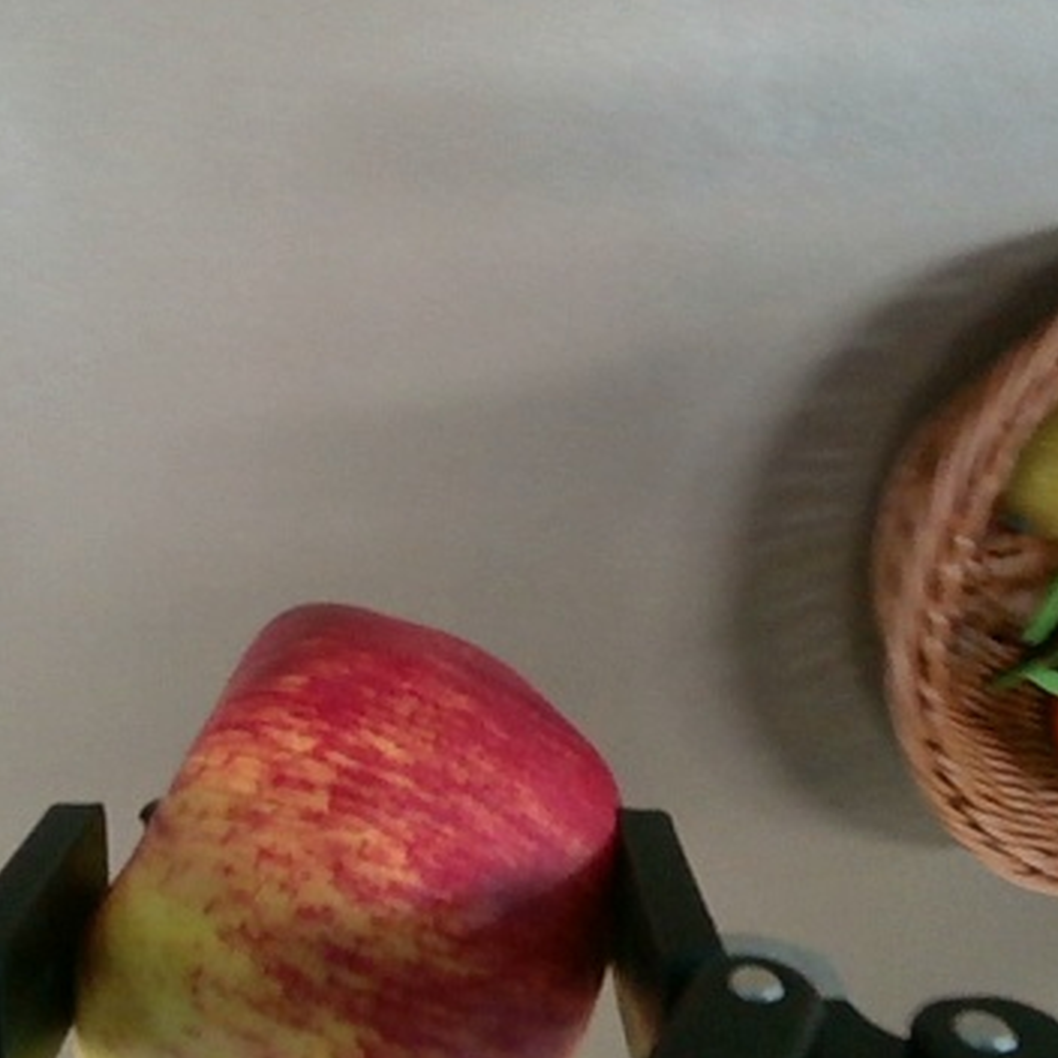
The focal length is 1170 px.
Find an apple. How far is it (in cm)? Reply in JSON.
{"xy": [344, 960], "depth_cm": 11.9}
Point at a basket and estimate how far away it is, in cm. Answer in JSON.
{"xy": [984, 761], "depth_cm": 42.3}
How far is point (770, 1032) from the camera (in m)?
0.105
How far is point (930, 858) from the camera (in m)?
0.483
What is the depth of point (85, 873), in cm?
14.7
